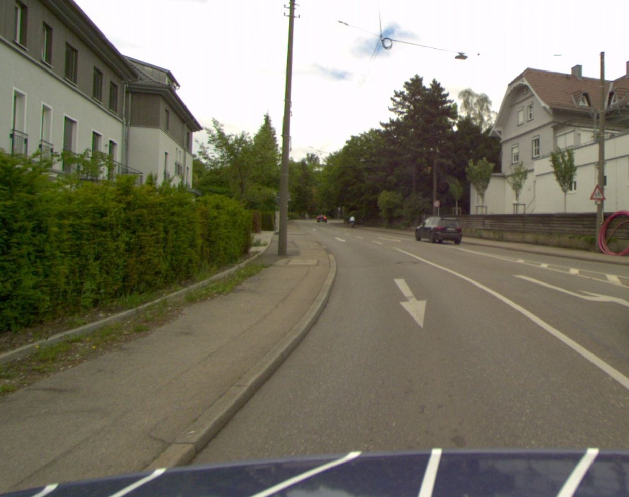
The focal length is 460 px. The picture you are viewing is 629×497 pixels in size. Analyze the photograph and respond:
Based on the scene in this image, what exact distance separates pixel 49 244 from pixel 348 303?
480cm

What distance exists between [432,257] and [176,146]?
26.5 meters

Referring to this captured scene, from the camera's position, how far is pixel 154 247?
8872 millimetres

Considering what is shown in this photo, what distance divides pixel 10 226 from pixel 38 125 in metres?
15.2

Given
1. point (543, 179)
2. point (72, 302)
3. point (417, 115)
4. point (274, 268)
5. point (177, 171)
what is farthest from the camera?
point (417, 115)

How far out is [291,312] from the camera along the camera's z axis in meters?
8.21

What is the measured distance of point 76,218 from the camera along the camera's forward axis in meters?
7.14

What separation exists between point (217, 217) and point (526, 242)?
19907 mm

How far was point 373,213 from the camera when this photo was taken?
76.0 metres

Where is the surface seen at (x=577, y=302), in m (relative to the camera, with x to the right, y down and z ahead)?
(4.83, 1.04, 7.63)

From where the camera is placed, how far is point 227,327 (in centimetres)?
737

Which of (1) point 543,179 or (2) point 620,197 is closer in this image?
(2) point 620,197

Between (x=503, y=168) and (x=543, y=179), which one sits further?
(x=503, y=168)

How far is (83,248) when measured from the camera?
24.2 ft

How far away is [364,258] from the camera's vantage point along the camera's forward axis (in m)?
17.9

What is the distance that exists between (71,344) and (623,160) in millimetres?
27122

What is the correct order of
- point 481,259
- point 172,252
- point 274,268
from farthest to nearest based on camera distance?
point 481,259 → point 274,268 → point 172,252

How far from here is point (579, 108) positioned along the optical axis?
3187cm

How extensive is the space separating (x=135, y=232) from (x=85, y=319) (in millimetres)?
1682

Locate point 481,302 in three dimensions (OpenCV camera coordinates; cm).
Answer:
(319, 104, 832)

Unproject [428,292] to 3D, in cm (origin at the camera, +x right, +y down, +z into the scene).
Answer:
(248, 95, 964)

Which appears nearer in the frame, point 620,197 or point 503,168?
point 620,197

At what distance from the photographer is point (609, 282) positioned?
10.2 m
